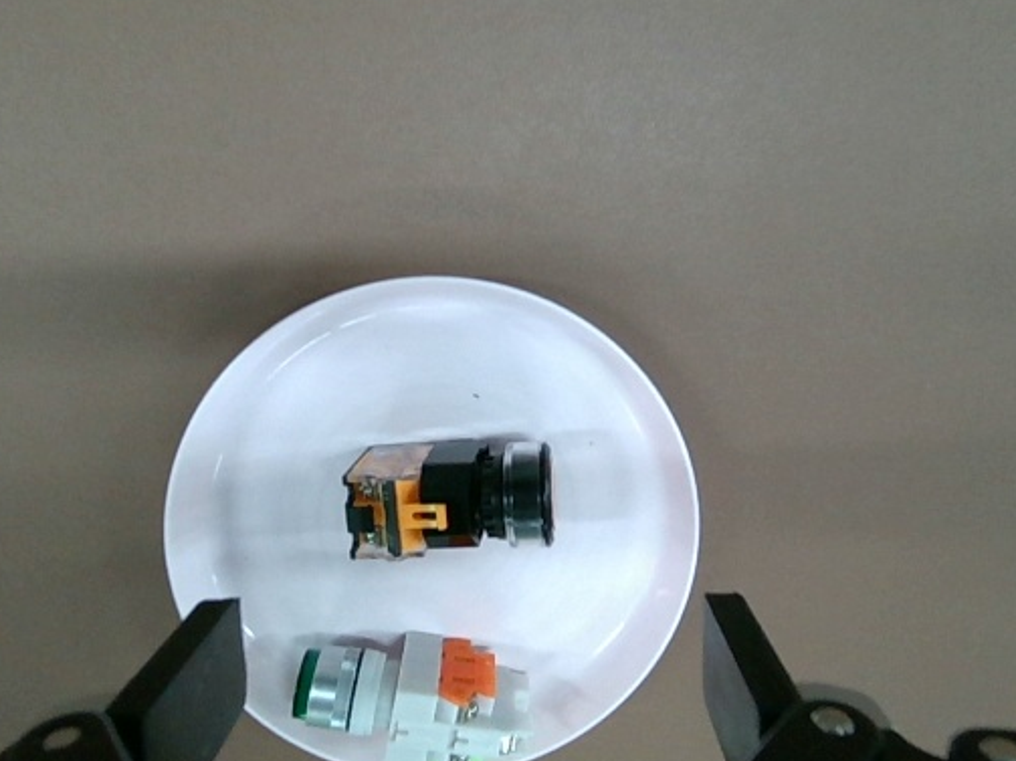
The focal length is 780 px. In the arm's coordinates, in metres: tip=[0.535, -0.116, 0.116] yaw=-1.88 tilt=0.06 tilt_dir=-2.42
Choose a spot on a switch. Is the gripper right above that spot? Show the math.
Switch: pixel (449, 501)
Where the gripper would land: (472, 469)
Gap right in the image ≈ -0.008 m
Gap up in the image ≈ -0.009 m
Image right, in the arm's axes = (cos(yaw), sin(yaw)) = (cos(-1.88), sin(-1.88)) = (-0.304, -0.953)
Image up, in the arm's axes = (-sin(yaw), cos(yaw)) = (0.953, -0.304)
Move = gap right × image right + gap up × image up = -0.008 × (-0.304, -0.953) + (-0.009) × (0.953, -0.304) = (-0.006, 0.010) m
Goal = tip + move = (0.535, -0.116) + (-0.006, 0.010) = (0.529, -0.106) m
Distance to move = √((-0.006)² + 0.010²) = 0.012 m
Lined up (within 0.02 m)? 0.012 < 0.02, so yes
